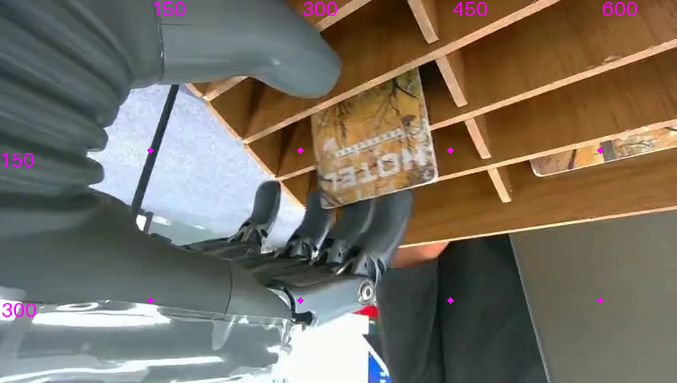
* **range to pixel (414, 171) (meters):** 0.117
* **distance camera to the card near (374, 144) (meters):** 0.126
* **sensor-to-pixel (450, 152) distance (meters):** 0.136
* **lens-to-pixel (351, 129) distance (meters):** 0.132
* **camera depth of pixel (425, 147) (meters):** 0.115
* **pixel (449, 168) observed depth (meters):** 0.133
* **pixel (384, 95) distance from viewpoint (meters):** 0.125
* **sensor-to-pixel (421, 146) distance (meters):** 0.116
